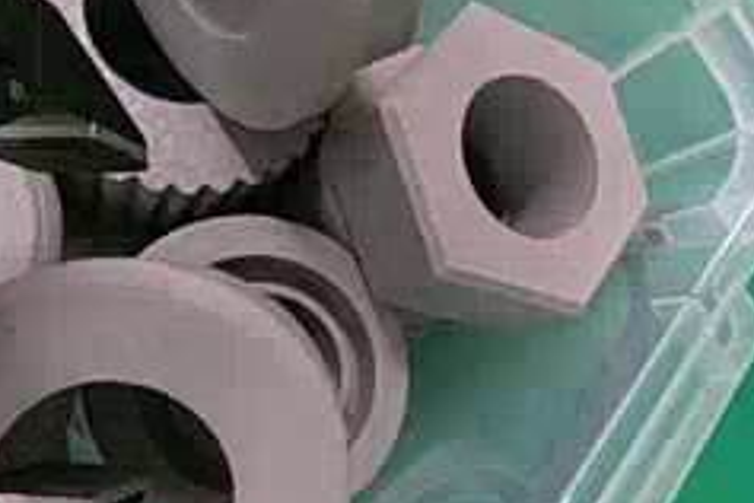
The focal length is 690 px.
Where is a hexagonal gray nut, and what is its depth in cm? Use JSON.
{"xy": [545, 198], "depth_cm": 24.2}
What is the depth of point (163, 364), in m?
0.142
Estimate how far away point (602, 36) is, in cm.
23.5
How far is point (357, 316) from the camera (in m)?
0.228
